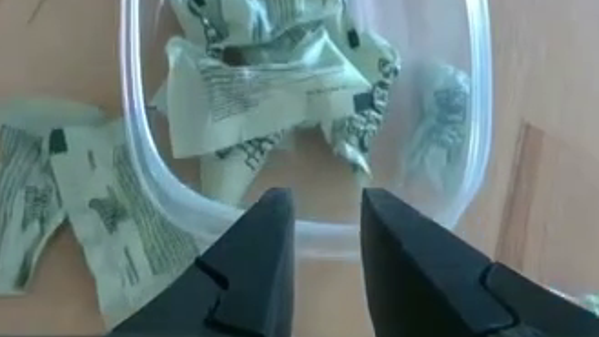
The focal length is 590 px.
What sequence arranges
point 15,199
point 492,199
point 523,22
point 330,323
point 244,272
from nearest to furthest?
1. point 244,272
2. point 15,199
3. point 330,323
4. point 492,199
5. point 523,22

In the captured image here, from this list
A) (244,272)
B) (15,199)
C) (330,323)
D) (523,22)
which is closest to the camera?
(244,272)

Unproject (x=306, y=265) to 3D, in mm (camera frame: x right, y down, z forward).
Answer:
(2, 29, 182)

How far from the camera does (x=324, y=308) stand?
0.591 ft

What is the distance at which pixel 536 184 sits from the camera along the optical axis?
0.217 m

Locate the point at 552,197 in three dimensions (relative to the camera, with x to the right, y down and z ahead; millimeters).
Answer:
(91, 10, 218)

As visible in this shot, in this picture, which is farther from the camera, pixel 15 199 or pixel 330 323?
pixel 330 323

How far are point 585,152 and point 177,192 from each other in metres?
0.162

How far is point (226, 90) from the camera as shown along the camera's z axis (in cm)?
15.6

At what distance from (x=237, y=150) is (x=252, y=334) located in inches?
4.31

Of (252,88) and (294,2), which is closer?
(252,88)

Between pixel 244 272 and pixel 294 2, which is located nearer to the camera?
pixel 244 272

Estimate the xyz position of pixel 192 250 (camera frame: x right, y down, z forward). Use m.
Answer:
(-0.030, 0.023, 0.169)

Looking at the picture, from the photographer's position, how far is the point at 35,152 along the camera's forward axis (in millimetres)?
160

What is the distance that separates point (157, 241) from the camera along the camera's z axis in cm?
16.6

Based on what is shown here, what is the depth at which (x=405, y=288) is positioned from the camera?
0.085 metres

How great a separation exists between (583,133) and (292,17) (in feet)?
0.412

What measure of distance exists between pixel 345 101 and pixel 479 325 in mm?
113

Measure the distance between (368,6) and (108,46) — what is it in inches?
3.62

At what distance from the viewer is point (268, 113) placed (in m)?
0.156

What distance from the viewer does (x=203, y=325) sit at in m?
0.061

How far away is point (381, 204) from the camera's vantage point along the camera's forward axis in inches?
3.93

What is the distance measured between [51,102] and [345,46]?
9.2 centimetres
